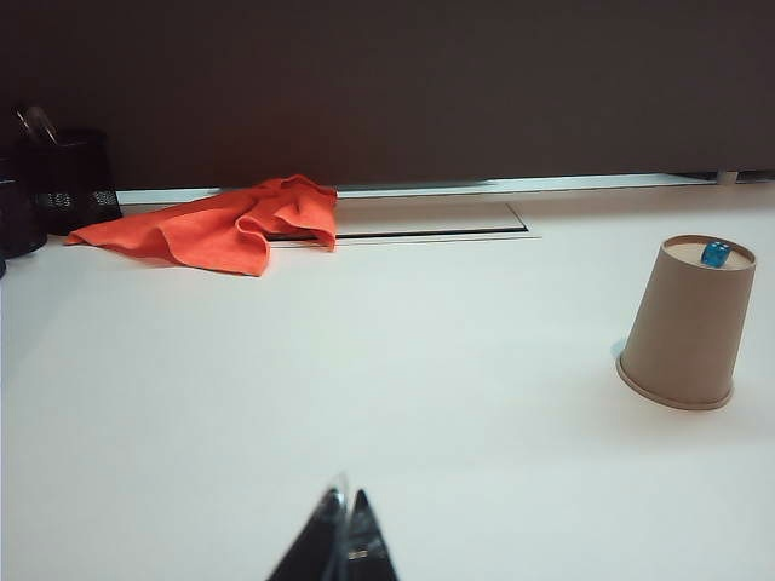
What's the end-to-end length of the cup? Around 11 cm long.
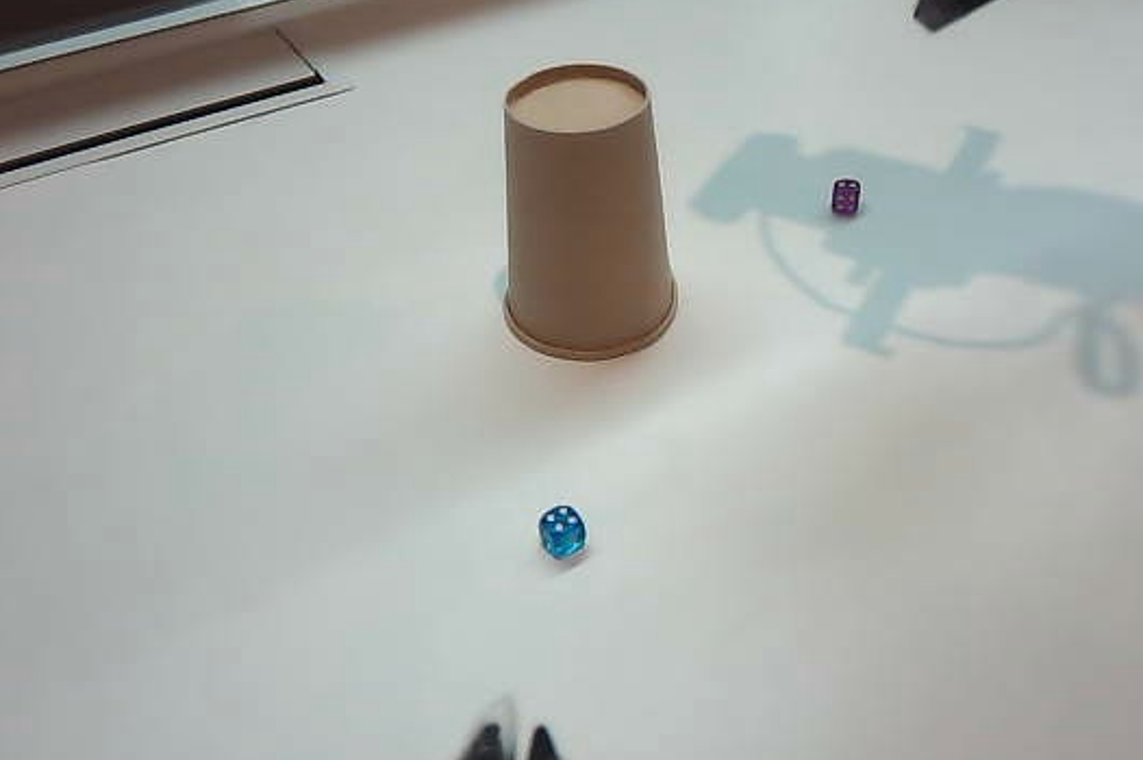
What's the end-to-end length of the paper cup? Around 11 cm long.
